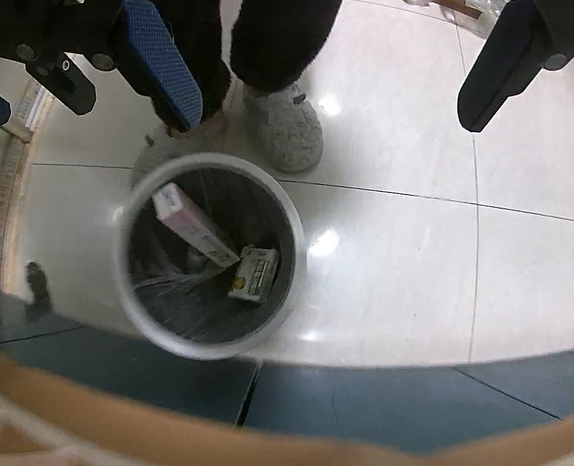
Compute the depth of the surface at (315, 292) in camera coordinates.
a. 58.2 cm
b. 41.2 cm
a.
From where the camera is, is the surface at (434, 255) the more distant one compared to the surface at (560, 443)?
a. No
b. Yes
b.
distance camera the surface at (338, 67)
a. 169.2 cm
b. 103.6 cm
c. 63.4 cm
c.
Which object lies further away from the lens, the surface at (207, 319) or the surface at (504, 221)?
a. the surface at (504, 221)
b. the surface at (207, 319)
a.
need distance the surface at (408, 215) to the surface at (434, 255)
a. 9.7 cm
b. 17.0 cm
a.
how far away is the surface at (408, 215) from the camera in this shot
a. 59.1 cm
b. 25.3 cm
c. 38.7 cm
a.
